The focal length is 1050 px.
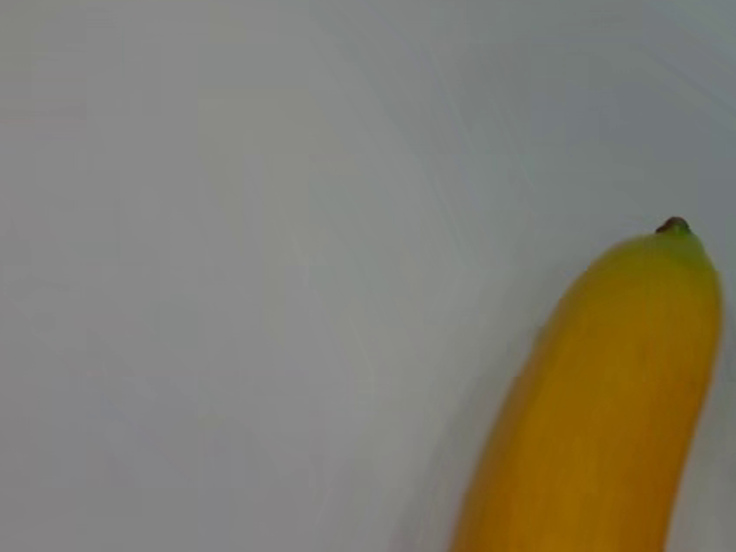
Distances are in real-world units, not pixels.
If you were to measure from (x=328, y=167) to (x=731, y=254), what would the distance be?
0.107m

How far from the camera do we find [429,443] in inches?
9.51

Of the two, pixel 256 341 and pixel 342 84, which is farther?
pixel 342 84

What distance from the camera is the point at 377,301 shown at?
0.860 feet

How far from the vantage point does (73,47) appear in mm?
299

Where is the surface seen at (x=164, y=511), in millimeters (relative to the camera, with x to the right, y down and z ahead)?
(-43, 50, 224)

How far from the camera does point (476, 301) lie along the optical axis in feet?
0.870

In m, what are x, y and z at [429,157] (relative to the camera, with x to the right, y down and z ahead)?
(0.017, -0.033, 0.290)

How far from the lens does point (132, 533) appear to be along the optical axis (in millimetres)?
220

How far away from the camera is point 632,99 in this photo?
309 millimetres

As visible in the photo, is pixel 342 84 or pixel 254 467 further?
pixel 342 84

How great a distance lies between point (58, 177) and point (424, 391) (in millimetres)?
110

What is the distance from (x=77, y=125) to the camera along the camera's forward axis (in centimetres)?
28.3

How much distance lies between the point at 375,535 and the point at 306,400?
0.115 ft

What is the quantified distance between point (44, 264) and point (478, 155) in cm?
12.0

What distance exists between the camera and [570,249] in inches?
10.93

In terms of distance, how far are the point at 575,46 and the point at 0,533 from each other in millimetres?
210

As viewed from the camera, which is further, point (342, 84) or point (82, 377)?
point (342, 84)

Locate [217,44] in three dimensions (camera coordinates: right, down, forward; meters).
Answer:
(-0.044, -0.068, 0.306)

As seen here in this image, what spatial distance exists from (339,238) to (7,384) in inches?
3.50

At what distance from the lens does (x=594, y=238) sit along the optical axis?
0.280m
